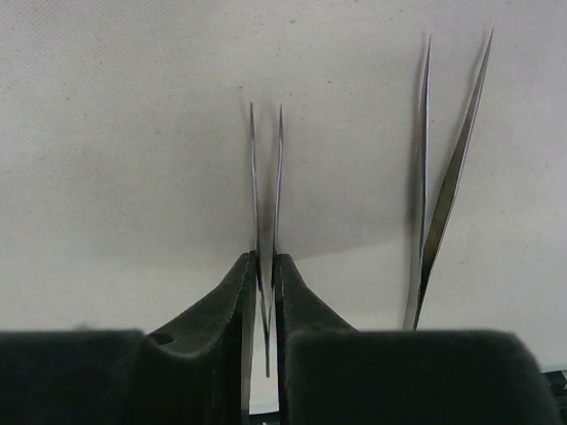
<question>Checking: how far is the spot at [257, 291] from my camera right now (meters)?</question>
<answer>0.163</answer>
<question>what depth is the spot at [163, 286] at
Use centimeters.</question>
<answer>15.7</answer>
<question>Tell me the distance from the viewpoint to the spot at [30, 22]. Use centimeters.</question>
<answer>10.0</answer>
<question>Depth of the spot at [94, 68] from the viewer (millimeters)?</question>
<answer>108</answer>
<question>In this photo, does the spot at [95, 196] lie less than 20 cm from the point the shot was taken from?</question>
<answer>yep</answer>
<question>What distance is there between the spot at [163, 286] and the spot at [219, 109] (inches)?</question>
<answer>3.0</answer>
